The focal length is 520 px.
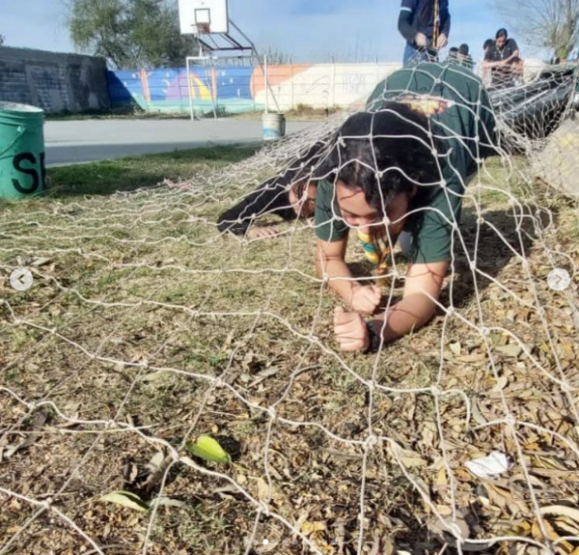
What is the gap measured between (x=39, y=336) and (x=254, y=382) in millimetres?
495

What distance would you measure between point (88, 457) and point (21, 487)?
9 cm

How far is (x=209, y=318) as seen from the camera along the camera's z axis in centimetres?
118

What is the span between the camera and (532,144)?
2324 mm

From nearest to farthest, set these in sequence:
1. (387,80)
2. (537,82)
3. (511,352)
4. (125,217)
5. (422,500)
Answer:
(422,500), (511,352), (387,80), (125,217), (537,82)

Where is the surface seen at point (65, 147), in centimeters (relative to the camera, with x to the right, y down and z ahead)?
(-194, -113, 449)

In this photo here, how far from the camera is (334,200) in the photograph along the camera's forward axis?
1.11 meters

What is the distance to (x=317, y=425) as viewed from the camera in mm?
783

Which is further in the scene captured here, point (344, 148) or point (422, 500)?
point (344, 148)

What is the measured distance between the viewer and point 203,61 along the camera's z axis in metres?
11.6

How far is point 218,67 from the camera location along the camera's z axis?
11312 mm

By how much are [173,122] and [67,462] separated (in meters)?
8.24

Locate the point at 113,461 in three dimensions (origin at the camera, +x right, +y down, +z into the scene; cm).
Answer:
(-26, 27, 76)

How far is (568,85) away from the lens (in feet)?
8.85

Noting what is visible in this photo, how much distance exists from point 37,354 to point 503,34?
13.2ft

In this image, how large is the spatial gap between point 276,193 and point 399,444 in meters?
1.14

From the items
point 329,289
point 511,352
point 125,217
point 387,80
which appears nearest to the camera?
point 511,352

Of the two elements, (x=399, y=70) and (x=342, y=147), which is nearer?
(x=342, y=147)

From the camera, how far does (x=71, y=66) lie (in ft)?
38.4

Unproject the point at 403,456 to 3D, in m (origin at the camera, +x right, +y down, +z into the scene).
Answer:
(0.17, 0.26, 0.77)

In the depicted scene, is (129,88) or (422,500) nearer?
(422,500)

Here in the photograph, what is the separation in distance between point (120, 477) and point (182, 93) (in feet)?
39.7

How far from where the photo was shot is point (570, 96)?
8.04 ft
